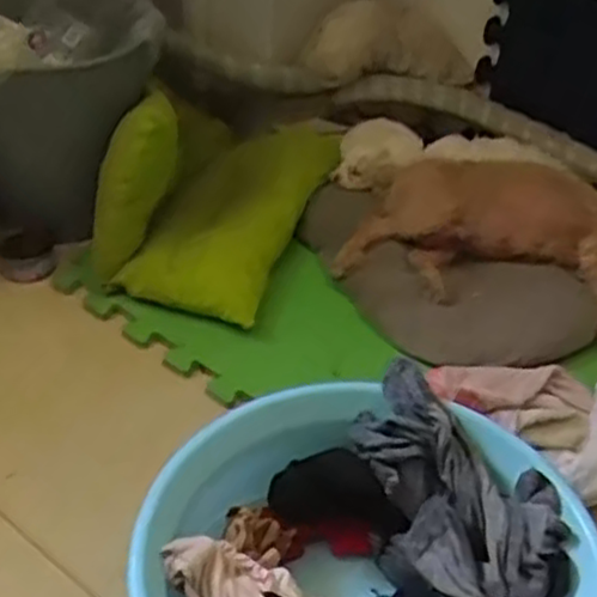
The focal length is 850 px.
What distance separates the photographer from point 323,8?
45.96 inches

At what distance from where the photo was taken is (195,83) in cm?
125.3

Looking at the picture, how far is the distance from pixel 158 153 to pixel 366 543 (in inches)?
18.93

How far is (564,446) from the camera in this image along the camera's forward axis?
0.832 m

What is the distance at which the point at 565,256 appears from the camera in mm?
1029

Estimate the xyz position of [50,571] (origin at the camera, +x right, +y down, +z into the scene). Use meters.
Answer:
(-0.213, 0.234, 0.725)

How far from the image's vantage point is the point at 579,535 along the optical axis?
2.113ft

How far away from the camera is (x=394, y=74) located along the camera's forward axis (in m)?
1.194

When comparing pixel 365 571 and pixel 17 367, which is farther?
pixel 17 367

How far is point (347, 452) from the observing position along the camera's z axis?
28.31 inches

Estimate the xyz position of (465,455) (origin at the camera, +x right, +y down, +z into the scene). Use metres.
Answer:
(0.138, 0.129, 0.695)

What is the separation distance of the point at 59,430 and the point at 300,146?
0.573m

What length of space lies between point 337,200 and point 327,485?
1.565 ft

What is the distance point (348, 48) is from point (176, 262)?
0.407 metres

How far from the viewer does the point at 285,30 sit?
1.209 meters

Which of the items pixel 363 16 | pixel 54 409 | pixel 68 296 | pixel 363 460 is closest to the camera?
pixel 363 460

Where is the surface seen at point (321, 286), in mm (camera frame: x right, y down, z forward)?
(27, -14, 1006)

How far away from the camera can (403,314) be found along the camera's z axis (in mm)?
1002

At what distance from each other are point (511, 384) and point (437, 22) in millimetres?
607

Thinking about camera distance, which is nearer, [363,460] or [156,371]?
[363,460]

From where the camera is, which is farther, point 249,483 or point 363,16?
point 363,16

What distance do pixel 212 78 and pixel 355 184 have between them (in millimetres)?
269

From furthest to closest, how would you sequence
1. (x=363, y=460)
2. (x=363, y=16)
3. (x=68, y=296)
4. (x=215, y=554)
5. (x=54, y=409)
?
(x=363, y=16), (x=68, y=296), (x=54, y=409), (x=363, y=460), (x=215, y=554)
